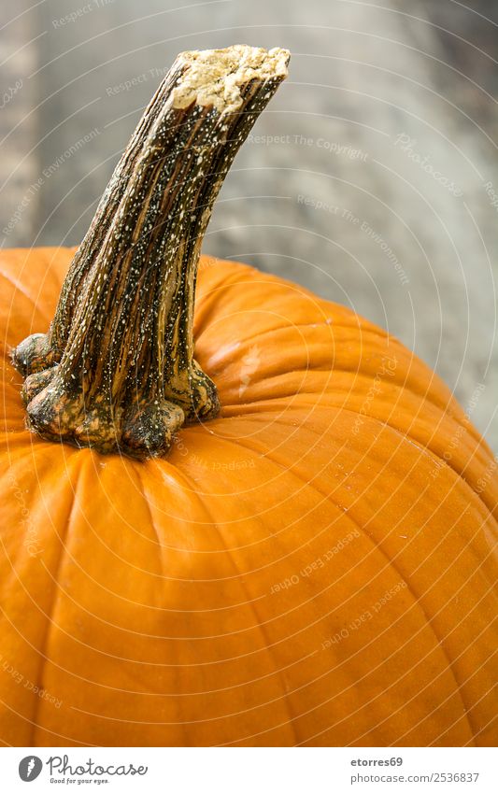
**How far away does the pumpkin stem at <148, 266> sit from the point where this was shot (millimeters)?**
It's 357mm away.

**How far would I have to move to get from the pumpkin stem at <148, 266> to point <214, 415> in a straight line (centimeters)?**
Somewhere around 6cm.

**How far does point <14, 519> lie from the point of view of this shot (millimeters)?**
340mm.

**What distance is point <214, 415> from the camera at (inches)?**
Estimated at 16in.

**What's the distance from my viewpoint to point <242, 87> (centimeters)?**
Depth: 34cm.

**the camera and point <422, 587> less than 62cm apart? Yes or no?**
yes

